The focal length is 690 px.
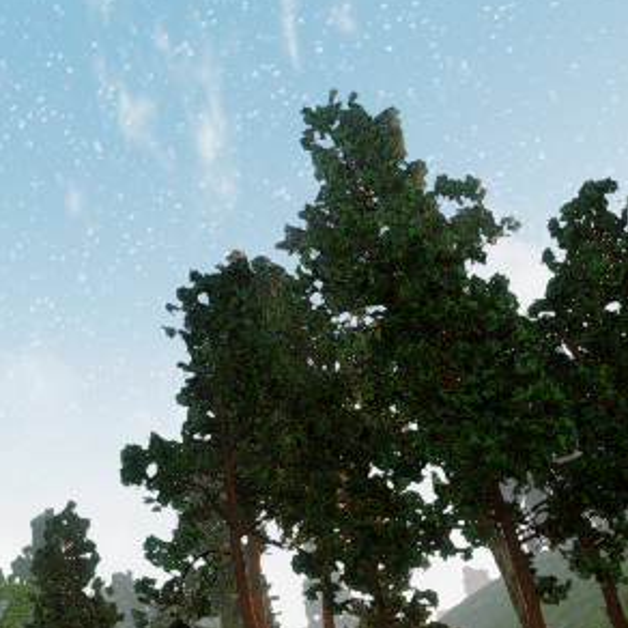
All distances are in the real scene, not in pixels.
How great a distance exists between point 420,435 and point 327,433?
5.51 metres

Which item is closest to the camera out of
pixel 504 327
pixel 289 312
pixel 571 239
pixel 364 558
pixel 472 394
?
pixel 472 394

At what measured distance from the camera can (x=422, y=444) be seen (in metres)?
35.3

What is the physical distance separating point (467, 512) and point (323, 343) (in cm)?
2832

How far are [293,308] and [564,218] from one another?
19872 millimetres

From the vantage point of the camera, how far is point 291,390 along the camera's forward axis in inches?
1611

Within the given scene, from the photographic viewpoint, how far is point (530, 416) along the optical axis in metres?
31.9

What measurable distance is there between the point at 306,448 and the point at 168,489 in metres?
9.79

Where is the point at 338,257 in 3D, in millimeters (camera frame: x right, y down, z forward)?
(1358, -3818, 52928)

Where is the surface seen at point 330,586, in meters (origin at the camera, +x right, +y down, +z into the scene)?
(0.73, 13.77, 34.03)

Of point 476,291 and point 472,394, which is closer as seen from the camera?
point 472,394

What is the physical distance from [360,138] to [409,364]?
3533 cm

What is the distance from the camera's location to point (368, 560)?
36833mm

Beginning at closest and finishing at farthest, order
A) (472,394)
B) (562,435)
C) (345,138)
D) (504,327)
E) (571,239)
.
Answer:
(562,435) < (472,394) < (504,327) < (571,239) < (345,138)

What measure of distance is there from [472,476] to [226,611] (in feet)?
158

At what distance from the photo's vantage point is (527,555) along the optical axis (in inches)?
1296

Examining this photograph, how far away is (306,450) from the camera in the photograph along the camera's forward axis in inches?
1487

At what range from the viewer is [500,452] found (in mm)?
32602

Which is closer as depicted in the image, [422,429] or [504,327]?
[422,429]

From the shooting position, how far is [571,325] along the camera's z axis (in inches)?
1479

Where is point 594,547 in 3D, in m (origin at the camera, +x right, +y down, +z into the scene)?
(12.83, 11.27, 34.79)

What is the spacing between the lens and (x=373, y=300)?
40521 mm

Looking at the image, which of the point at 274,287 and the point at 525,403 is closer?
the point at 525,403
